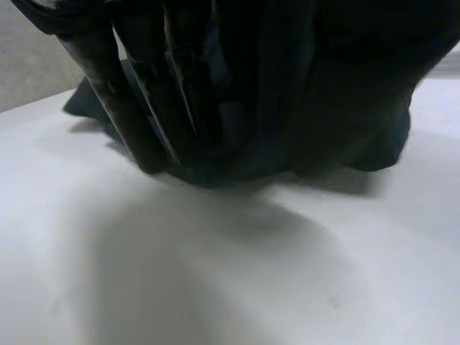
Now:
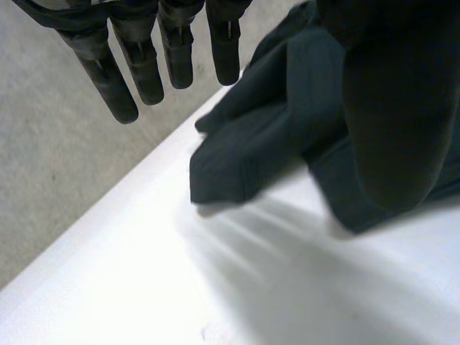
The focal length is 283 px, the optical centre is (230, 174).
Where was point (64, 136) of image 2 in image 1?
out of view
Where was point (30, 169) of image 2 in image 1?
out of view
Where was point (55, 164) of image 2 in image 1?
out of view
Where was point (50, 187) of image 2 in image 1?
out of view
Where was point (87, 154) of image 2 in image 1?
out of view
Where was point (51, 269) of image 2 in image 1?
out of view
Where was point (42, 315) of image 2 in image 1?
out of view
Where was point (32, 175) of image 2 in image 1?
out of view
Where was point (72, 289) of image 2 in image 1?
out of view
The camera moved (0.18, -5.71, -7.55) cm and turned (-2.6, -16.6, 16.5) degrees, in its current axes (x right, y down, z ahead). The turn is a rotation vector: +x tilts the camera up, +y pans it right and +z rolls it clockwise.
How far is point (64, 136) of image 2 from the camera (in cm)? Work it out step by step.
Match in image 1: out of view, so can't triangulate
Depth by eye ≈ 59.1 cm
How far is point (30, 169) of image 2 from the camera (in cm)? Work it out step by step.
Match in image 1: out of view, so can't triangulate
Depth by eye ≈ 57.1 cm
